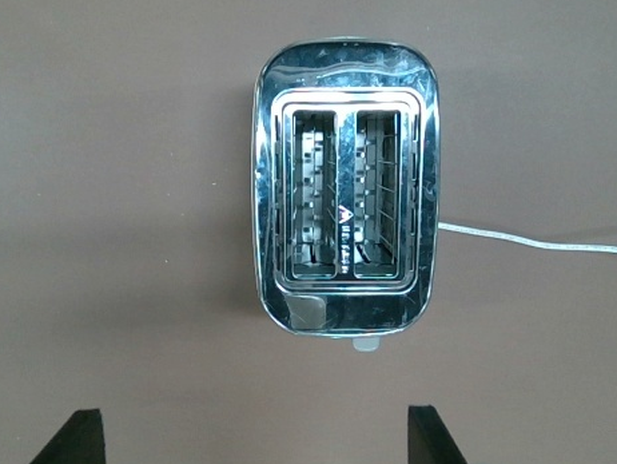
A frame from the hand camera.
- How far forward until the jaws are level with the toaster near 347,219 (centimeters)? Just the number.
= 27.3
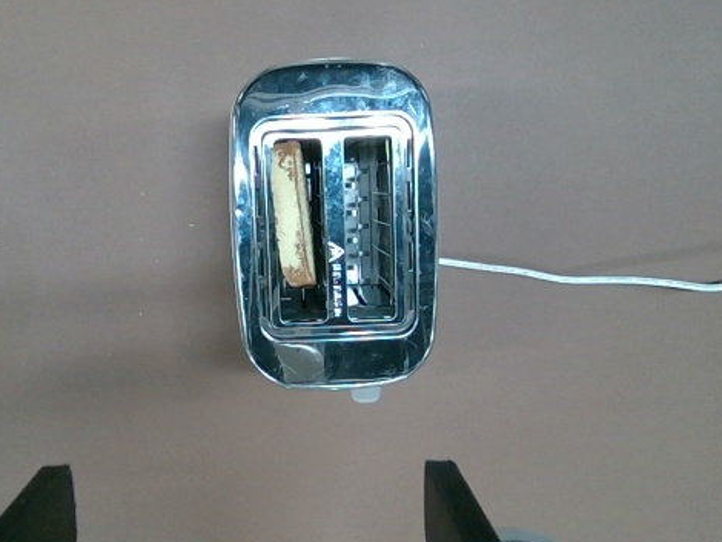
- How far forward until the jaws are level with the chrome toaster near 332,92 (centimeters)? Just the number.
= 28.2
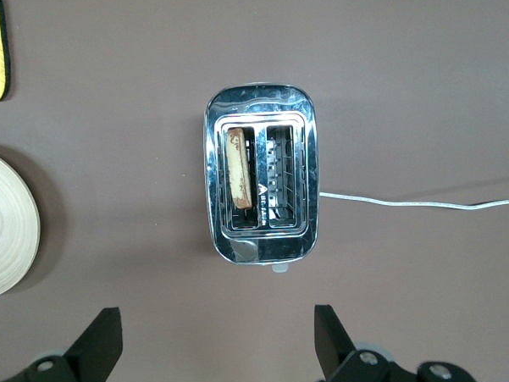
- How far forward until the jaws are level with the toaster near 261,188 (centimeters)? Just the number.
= 28.8
